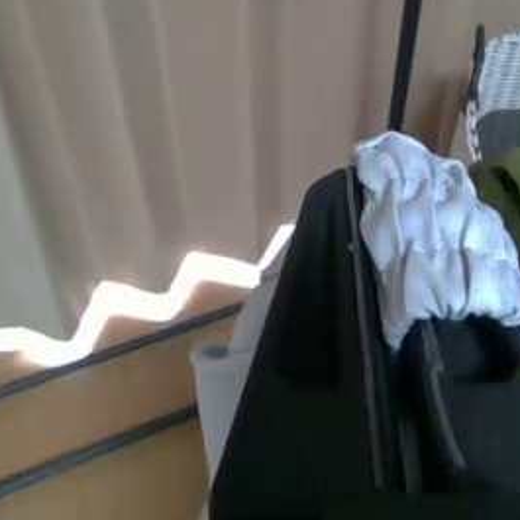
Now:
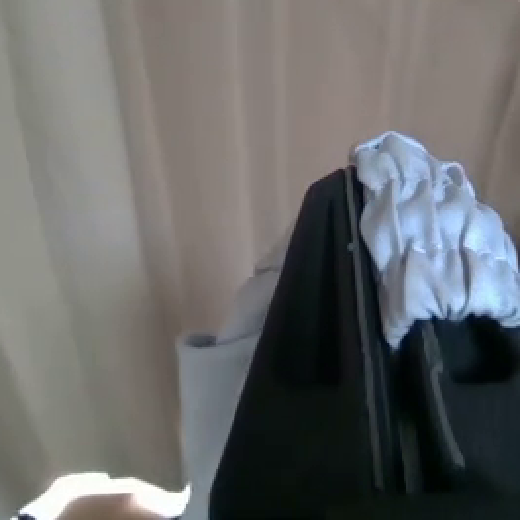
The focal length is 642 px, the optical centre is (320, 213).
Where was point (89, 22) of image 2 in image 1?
out of view
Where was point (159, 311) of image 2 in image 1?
[11, 118]
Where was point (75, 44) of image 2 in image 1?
out of view
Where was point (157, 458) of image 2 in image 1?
[37, 299]
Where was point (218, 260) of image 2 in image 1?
[76, 74]
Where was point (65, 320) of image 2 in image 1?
out of view
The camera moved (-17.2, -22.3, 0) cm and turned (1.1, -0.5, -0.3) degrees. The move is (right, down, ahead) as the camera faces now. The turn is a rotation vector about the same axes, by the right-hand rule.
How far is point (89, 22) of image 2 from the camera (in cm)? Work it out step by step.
In image 1: out of view, so can't triangulate
Depth by eye: about 49.6 cm
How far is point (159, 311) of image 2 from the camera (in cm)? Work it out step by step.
In image 1: (11, 118)
Lens distortion: small
With the camera's turn undone = (11, 118) rotated by (-1.1, 0.5, 0.3) degrees = (19, 129)
Disparity in y = 129 - 311 = -182 px
Pixels from centre = 129 - 213 = -84 px
Depth = (focal length * move down - pixels from centre * move ahead) / disparity = (642 * (-22.3) - (-84) * 0) / (-182) = (-14316.6 - 0) / (-182) = -14316.6 / (-182) = 78.7 cm
